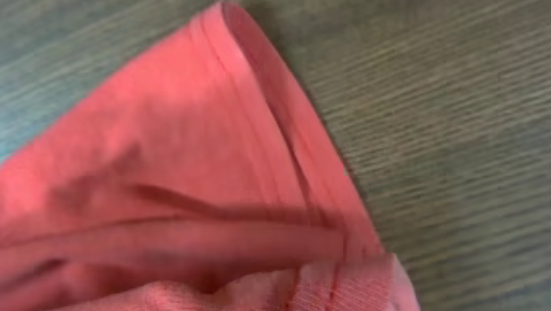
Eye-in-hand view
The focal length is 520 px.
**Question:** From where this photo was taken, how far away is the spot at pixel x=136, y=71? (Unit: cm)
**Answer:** Around 19.7 cm.

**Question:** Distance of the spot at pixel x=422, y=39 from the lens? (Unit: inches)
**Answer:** Around 7.3 in.

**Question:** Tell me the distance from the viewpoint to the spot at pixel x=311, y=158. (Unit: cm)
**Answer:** Around 18.6 cm.

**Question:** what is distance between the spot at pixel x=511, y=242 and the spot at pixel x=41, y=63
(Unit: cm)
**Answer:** Around 19.6 cm.

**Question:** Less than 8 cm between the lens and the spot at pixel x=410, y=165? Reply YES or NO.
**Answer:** NO.

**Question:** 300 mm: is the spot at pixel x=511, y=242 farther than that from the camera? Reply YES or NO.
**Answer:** NO.

